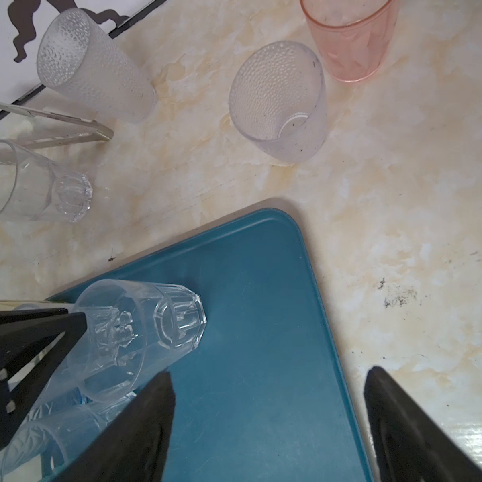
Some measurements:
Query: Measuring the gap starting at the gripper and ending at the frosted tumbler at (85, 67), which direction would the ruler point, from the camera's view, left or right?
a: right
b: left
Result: b: left
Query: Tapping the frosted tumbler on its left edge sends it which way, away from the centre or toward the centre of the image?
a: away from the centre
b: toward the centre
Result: b: toward the centre
